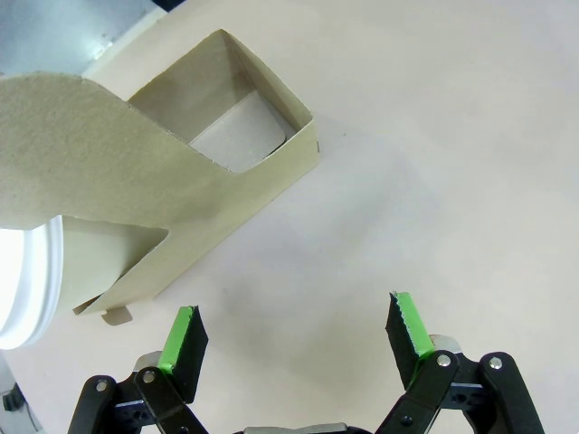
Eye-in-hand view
Please verify whether the lens is less than 40 cm from the surface at column 117, row 87.
Yes.
Please tell me the depth of the carrier at column 227, row 193 as seen from the camera. Tell me briefly.
The carrier at column 227, row 193 sits about 17.9 cm away.
Which is the far one, the surface at column 497, row 65 or the surface at column 39, row 276? Tell me briefly.
That's the surface at column 497, row 65.
How far does the surface at column 402, row 52 lie from the point of view of this shot? Tell me briefly.
24.4 cm from the camera.
Calculate the distance from the surface at column 39, row 276 to the surface at column 402, row 52. Tell me briefly.
roughly 29.2 cm
